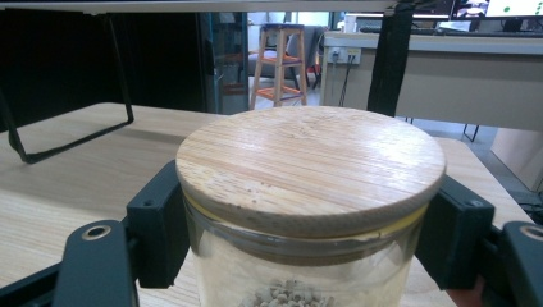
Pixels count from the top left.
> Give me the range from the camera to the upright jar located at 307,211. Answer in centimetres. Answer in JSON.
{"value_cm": 5.2}
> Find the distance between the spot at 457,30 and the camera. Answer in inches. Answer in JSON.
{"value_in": 62.4}
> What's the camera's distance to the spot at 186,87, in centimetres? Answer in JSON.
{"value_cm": 151.3}
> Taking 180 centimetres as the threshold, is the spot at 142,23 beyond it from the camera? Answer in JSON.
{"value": false}
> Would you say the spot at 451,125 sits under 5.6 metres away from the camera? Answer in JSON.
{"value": true}
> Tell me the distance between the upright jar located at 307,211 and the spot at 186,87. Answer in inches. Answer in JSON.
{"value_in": 62.2}
